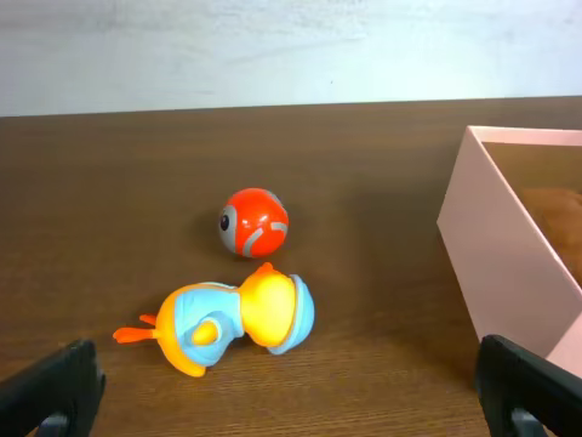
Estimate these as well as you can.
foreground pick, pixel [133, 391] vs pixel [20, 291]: pixel [133, 391]
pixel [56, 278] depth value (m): 0.327
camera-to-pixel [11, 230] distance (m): 0.377
